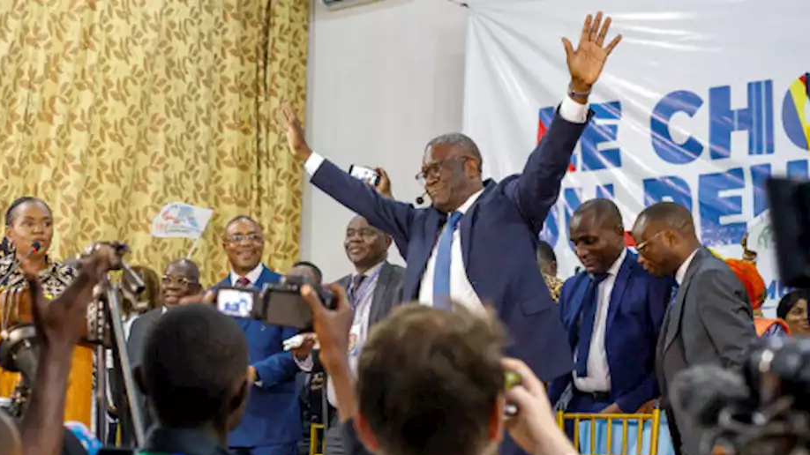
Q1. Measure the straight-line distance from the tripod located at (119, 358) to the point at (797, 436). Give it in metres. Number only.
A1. 1.69

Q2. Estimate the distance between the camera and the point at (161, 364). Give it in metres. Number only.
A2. 3.30

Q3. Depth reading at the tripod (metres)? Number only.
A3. 3.84

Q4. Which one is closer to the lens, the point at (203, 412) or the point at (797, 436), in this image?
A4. point at (797, 436)

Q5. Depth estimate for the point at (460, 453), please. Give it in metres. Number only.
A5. 2.77

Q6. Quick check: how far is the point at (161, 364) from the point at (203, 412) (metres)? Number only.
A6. 0.11

